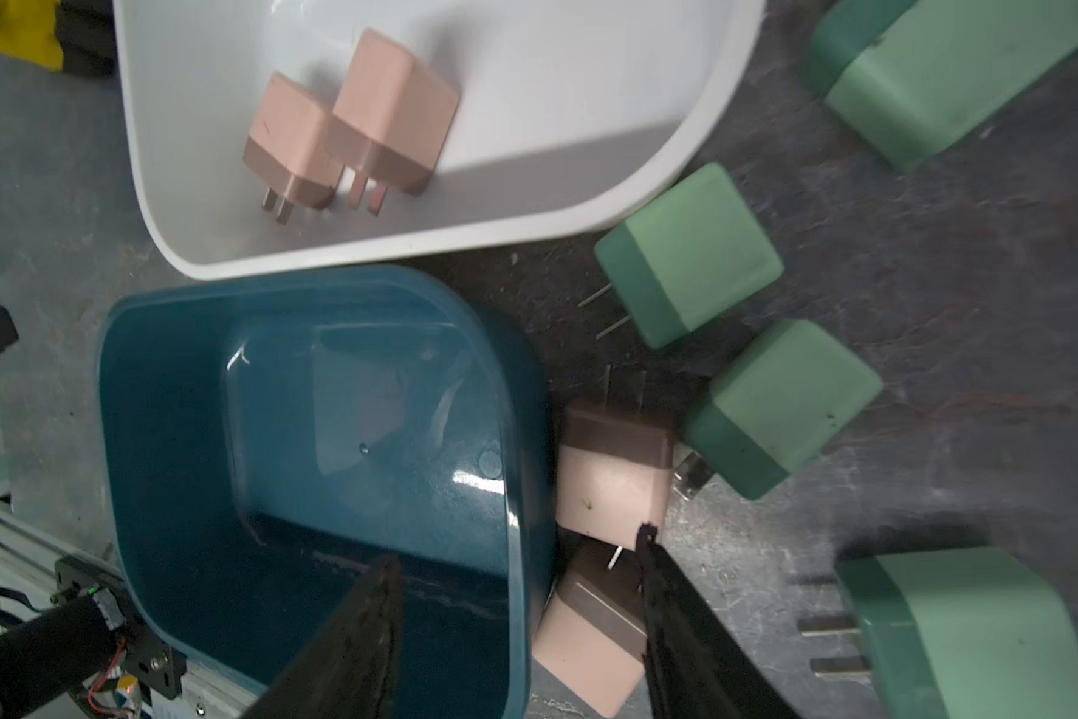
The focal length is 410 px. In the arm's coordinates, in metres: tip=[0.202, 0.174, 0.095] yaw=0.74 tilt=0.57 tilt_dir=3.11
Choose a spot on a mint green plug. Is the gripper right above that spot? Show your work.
Mint green plug: pixel (690, 256)
Where the gripper would land: (589, 491)
Offset right in the image ≈ 0.032 m
Offset up in the image ≈ 0.078 m
Image right, in the arm's axes = (cos(yaw), sin(yaw)) = (cos(0.74), sin(0.74)) = (0.738, 0.674)
Image up, in the arm's axes = (-sin(yaw), cos(yaw)) = (-0.674, 0.738)
Move = offset right · image right + offset up · image up = 0.032 · (0.738, 0.674) + 0.078 · (-0.674, 0.738) = (-0.029, 0.079) m
New position = tip + move = (0.202, 0.174) + (-0.029, 0.079) = (0.173, 0.253) m
Length of the move = √((-0.029)² + 0.079²) = 0.084 m
Lined up (within 0.02 m)? 0.084 ≥ 0.02, so no
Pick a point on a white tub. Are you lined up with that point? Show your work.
White tub: pixel (596, 84)
Where the gripper would land: (589, 491)
Offset right in the image ≈ -0.006 m
Offset up in the image ≈ 0.145 m
Image right, in the arm's axes = (cos(yaw), sin(yaw)) = (cos(0.74), sin(0.74)) = (0.738, 0.674)
Image up, in the arm's axes = (-sin(yaw), cos(yaw)) = (-0.674, 0.738)
Move = offset right · image right + offset up · image up = -0.006 · (0.738, 0.674) + 0.145 · (-0.674, 0.738) = (-0.102, 0.103) m
New position = tip + move = (0.202, 0.174) + (-0.102, 0.103) = (0.100, 0.277) m
Length of the move = √((-0.102)² + 0.103²) = 0.145 m
Lined up (within 0.02 m)? 0.145 ≥ 0.02, so no
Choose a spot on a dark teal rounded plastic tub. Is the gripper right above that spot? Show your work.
Dark teal rounded plastic tub: pixel (325, 419)
Where the gripper would land: (589, 491)
Offset right in the image ≈ -0.164 m
Offset up in the image ≈ 0.004 m
Image right, in the arm's axes = (cos(yaw), sin(yaw)) = (cos(0.74), sin(0.74)) = (0.738, 0.674)
Image up, in the arm's axes = (-sin(yaw), cos(yaw)) = (-0.674, 0.738)
Move = offset right · image right + offset up · image up = -0.164 · (0.738, 0.674) + 0.004 · (-0.674, 0.738) = (-0.124, -0.108) m
New position = tip + move = (0.202, 0.174) + (-0.124, -0.108) = (0.078, 0.066) m
Length of the move = √((-0.124)² + (-0.108)²) = 0.164 m
Lined up (within 0.02 m)? 0.164 ≥ 0.02, so no
